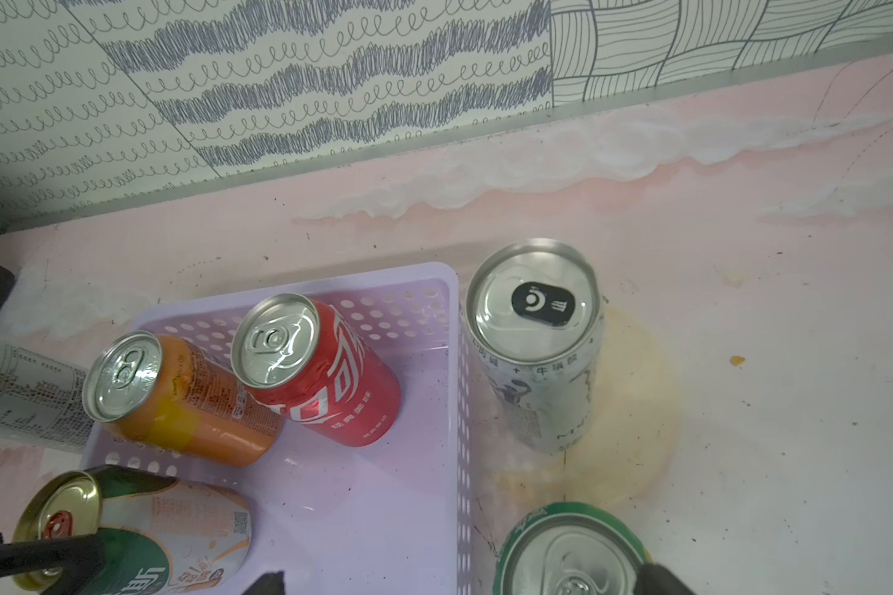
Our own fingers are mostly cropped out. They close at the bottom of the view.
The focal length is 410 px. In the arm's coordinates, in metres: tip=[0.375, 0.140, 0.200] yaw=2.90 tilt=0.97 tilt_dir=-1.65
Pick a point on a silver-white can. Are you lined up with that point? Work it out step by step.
Silver-white can: at (535, 304)
Going straight down, the gripper lands at: (503, 591)
Offset right in the image: about 0.022 m
Offset up in the image: about 0.095 m
Image right, in the arm's axes = (cos(yaw), sin(yaw)) = (cos(2.90), sin(2.90)) = (-0.971, 0.239)
Image up, in the arm's axes = (-sin(yaw), cos(yaw)) = (-0.239, -0.971)
Move = offset right * image right + offset up * image up = 0.022 * (-0.971, 0.239) + 0.095 * (-0.239, -0.971) = (-0.044, -0.087) m
Target = tip + move = (0.375, 0.140) + (-0.044, -0.087) = (0.331, 0.053) m
Length of the move = sqrt((-0.044)^2 + (-0.087)^2) = 0.097 m
Lined up (within 0.02 m)? 0.097 >= 0.02, so no
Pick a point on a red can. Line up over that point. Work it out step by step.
Red can: at (306, 365)
Going straight down, the gripper lands at: (503, 591)
Offset right in the image: about -0.100 m
Offset up in the image: about 0.098 m
Image right, in the arm's axes = (cos(yaw), sin(yaw)) = (cos(2.90), sin(2.90)) = (-0.971, 0.239)
Image up, in the arm's axes = (-sin(yaw), cos(yaw)) = (-0.239, -0.971)
Move = offset right * image right + offset up * image up = -0.100 * (-0.971, 0.239) + 0.098 * (-0.239, -0.971) = (0.074, -0.119) m
Target = tip + move = (0.375, 0.140) + (0.074, -0.119) = (0.449, 0.021) m
Length of the move = sqrt(0.074^2 + (-0.119)^2) = 0.140 m
Lined up already (within 0.02 m)? 0.140 >= 0.02, so no
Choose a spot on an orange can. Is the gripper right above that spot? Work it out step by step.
Orange can: at (163, 396)
Going straight down, the gripper lands at: (503, 591)
Offset right in the image: about -0.196 m
Offset up in the image: about 0.092 m
Image right, in the arm's axes = (cos(yaw), sin(yaw)) = (cos(2.90), sin(2.90)) = (-0.971, 0.239)
Image up, in the arm's axes = (-sin(yaw), cos(yaw)) = (-0.239, -0.971)
Move = offset right * image right + offset up * image up = -0.196 * (-0.971, 0.239) + 0.092 * (-0.239, -0.971) = (0.168, -0.136) m
Target = tip + move = (0.375, 0.140) + (0.168, -0.136) = (0.543, 0.004) m
Length of the move = sqrt(0.168^2 + (-0.136)^2) = 0.216 m
Lined up (within 0.02 m)? 0.216 >= 0.02, so no
